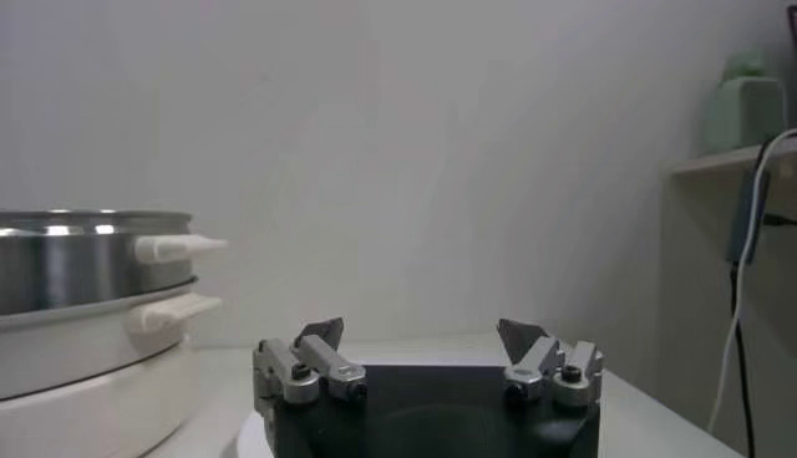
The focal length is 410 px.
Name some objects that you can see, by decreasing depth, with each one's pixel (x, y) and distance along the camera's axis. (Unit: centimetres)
black cable: [768, 219]; 57.3 cm
white electric steamer pot: [96, 306]; 31.5 cm

